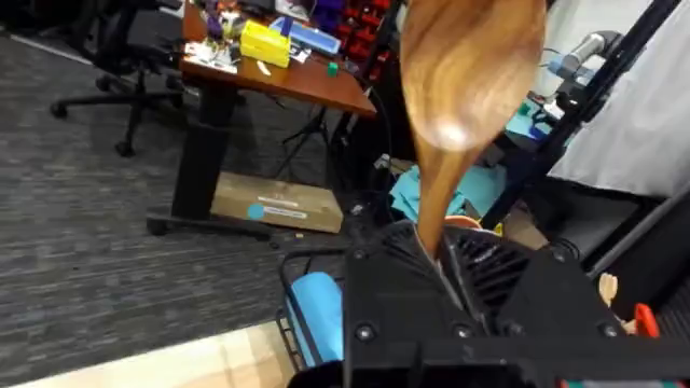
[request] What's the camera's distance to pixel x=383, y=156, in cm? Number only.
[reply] 212.3
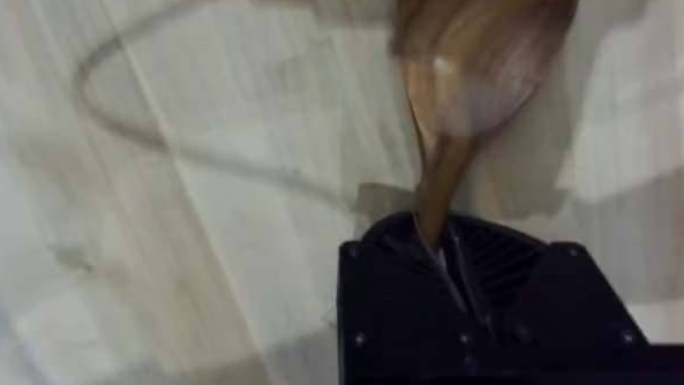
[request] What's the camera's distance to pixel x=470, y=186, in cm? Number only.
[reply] 20.2
